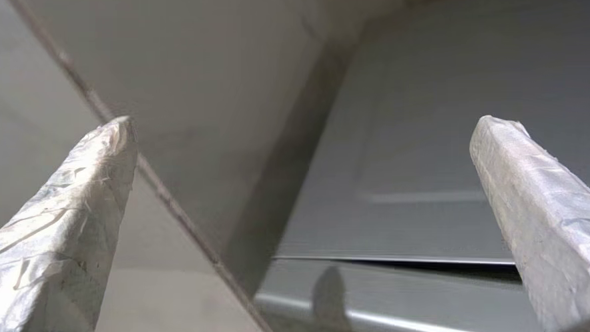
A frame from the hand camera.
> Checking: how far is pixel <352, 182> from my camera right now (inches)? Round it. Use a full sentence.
From where the picture was taken, pixel <352, 182> is about 11 inches away.
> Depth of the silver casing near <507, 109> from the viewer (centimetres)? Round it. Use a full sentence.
Relative to the camera, the silver casing near <507, 109> sits at a depth of 27 centimetres.
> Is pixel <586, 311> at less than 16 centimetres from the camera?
Yes
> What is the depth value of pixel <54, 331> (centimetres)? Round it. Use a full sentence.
Pixel <54, 331> has a depth from the camera of 7 centimetres.
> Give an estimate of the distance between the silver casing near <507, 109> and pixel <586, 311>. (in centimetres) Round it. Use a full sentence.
As the crow flies, the silver casing near <507, 109> to pixel <586, 311> is 22 centimetres.
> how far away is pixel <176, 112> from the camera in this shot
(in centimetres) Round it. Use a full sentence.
Measured from the camera, pixel <176, 112> is 25 centimetres away.
